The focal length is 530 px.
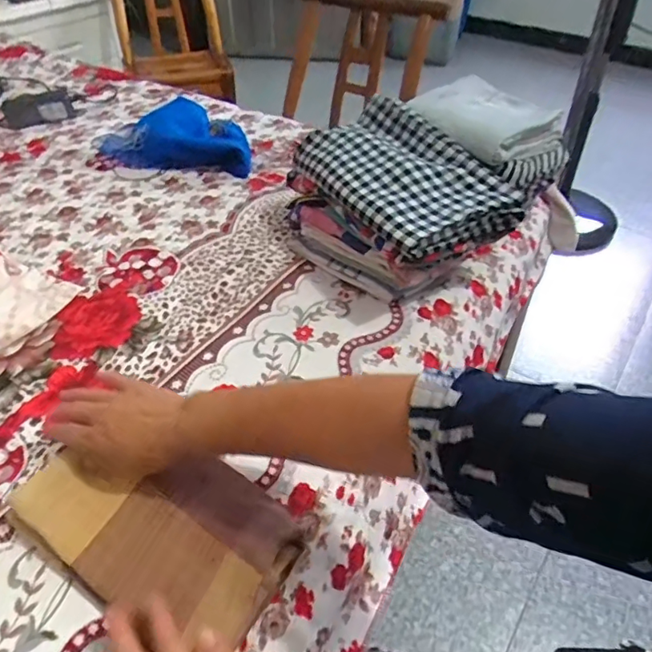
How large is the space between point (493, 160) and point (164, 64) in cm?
135.8

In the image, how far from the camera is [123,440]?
43.1cm

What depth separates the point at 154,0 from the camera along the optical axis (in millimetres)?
1674

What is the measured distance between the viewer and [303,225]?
711 mm

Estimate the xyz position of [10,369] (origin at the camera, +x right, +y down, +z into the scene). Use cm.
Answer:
(-34.6, 4.8, 58.6)

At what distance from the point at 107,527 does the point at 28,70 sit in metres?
1.19

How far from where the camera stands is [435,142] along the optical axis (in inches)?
25.77

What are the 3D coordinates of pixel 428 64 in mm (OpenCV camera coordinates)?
(424, -1077, 2200)

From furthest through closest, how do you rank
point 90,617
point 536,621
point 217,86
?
point 217,86 → point 536,621 → point 90,617

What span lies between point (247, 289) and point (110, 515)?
12.61 inches

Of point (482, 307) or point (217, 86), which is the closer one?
point (482, 307)

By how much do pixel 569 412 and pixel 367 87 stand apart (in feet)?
3.69

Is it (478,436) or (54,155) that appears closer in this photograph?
(478,436)

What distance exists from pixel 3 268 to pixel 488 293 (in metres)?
0.62

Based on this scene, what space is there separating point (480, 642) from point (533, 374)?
0.59 meters

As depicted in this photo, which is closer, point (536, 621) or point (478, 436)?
point (478, 436)

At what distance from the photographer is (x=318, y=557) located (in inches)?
17.96

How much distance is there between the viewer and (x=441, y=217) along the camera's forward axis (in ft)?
1.89

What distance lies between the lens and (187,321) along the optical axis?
63.3cm

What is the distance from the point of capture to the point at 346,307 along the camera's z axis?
0.64m

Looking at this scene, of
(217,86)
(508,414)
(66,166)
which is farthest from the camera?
(217,86)

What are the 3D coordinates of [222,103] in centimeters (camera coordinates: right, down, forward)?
(-21.2, -45.4, 109.2)

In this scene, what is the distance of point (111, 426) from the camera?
0.44 metres
